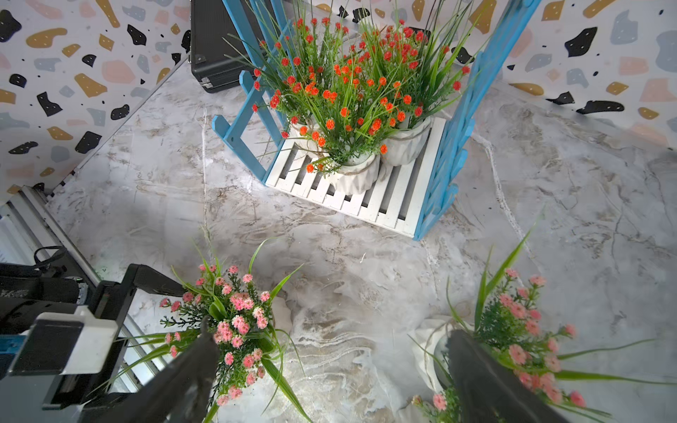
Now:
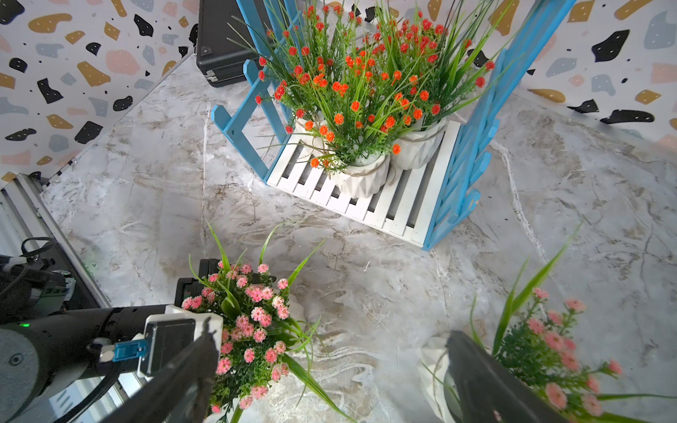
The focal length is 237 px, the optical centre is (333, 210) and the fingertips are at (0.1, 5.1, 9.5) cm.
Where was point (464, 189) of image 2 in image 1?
[445, 183]
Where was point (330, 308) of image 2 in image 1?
[330, 298]
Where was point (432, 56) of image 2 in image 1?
[413, 63]
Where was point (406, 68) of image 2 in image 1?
[390, 74]
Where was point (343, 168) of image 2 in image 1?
[337, 169]
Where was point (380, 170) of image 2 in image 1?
[371, 168]
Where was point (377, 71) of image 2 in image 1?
[364, 76]
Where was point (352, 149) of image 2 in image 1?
[344, 150]
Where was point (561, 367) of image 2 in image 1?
[527, 333]
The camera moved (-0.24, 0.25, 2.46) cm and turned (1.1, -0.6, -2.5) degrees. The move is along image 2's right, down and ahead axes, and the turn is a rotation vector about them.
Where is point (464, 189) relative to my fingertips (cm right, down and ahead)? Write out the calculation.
Same point in image 1: (445, 183)
Lens distortion: small
Without the rotation = (445, 183) rotated by (-1.1, 0.6, 2.5) degrees = (449, 192)
Parallax in x = 449 - 464 = -15 px
Pixels from centre = 449 - 333 = 116 px
Depth = (focal length · move right - pixels from centre · move ahead) / parallax = (237 · (-0.24) - 116 · 2.46) / (-15) = (-56.88 - 285.36) / (-15) = -342.24 / (-15) = 22.8 cm
Right of the camera ≈ 12.5 cm
Down from the camera ≈ -1.8 cm
Offset = (right, down, depth) - fingertips = (12.5, -1.8, 22.8) - (0.1, 5.1, 9.5) = (12.4, -6.9, 13.3) cm
Between the fingers? no
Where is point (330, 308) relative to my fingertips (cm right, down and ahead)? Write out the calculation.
Same point in image 1: (330, 298)
Lens distortion: small
Without the rotation = (330, 298) rotated by (-1.1, 0.6, 2.5) degrees = (329, 303)
Parallax in y = 303 - 308 = -5 px, too small to triangulate
Depth by eye ≈ 34.8 cm
Right of the camera ≈ -0.4 cm
Down from the camera ≈ 13.5 cm
Offset = (right, down, depth) - fingertips = (-0.4, 13.5, 34.8) - (0.1, 5.1, 9.5) = (-0.5, 8.4, 25.3) cm
Between the fingers? no
